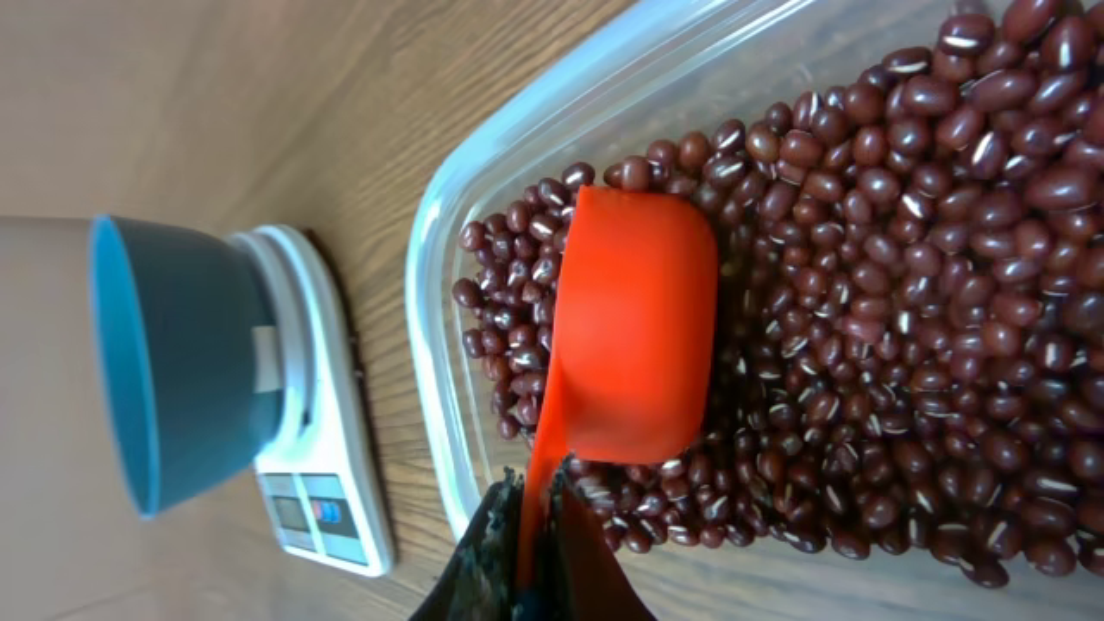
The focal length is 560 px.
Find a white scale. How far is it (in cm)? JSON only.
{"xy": [316, 468], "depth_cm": 33.1}
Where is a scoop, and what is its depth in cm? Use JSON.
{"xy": [623, 411], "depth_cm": 9.9}
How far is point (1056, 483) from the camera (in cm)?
9.3
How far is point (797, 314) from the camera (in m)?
0.12
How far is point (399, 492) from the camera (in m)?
0.31
